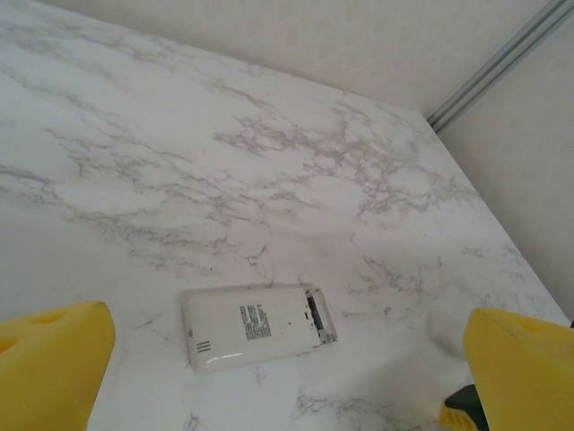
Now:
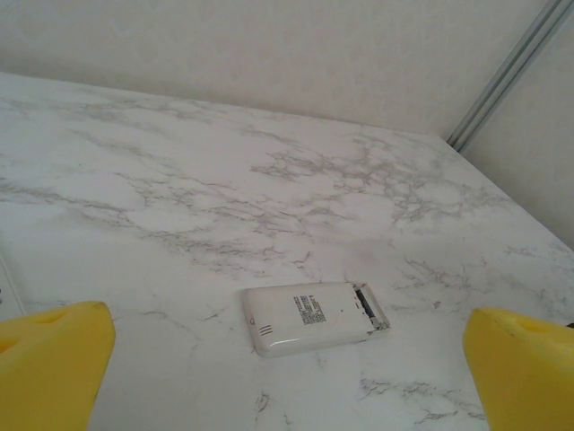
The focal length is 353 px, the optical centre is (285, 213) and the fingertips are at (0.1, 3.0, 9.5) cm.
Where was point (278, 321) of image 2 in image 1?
[219, 336]
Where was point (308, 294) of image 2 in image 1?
[257, 303]
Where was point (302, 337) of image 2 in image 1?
[243, 352]
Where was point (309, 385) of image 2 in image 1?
[244, 404]
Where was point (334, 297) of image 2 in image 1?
[284, 307]
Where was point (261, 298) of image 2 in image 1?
[203, 307]
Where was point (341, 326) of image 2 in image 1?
[286, 340]
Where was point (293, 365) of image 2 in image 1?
[230, 381]
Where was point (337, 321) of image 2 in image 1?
[283, 336]
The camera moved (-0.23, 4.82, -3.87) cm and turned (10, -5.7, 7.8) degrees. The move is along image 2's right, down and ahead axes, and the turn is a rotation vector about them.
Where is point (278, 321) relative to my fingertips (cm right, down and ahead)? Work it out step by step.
In image 1: (219, 336)
Lens distortion: small
With the camera's turn undone = (219, 336) rotated by (-10, 5.7, -7.8) degrees = (274, 414)
Disparity in y = 414 − 321 = 93 px
Pixels from centre = 414 − 213 = 201 px
Depth = (focal length × move down − pixels from centre × move ahead) ÷ disparity = (353 × 4.82 − 201 × (-3.87)) ÷ 93 = (1701.46 − (-777.87)) ÷ 93 = 2479.33 ÷ 93 = 26.7 cm
Right of the camera = (x − centre x) × depth ÷ focal length = (278 − 285) × 26.7 ÷ 353 = -0.5 cm
Down from the camera = (y − centre y) × depth ÷ focal length = (321 − 213) × 26.7 ÷ 353 = 8.2 cm
Offset = (right, down, depth) − fingertips = (-0.5, 8.2, 26.7) − (0.1, 3.0, 9.5) = (-0.6, 5.2, 17.2) cm
Would the fingertips close on that exact spot? no
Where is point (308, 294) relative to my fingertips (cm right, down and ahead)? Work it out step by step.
In image 1: (257, 303)
Lens distortion: small
With the camera's turn undone = (257, 303) rotated by (-10, 5.7, -7.8) degrees = (309, 373)
Disparity in y = 373 − 294 = 79 px
Pixels from centre = 373 − 213 = 160 px
Depth = (focal length × move down − pixels from centre × move ahead) ÷ disparity = (353 × 4.82 − 160 × (-3.87)) ÷ 79 = (1701.46 − (-619.2)) ÷ 79 = 2320.66 ÷ 79 = 29.4 cm
Right of the camera = (x − centre x) × depth ÷ focal length = (308 − 285) × 29.4 ÷ 353 = 1.9 cm
Down from the camera = (y − centre y) × depth ÷ focal length = (294 − 213) × 29.4 ÷ 353 = 6.7 cm
Offset = (right, down, depth) − fingertips = (1.9, 6.7, 29.4) − (0.1, 3.0, 9.5) = (1.8, 3.7, 19.9) cm
Would the fingertips close on that exact spot? no
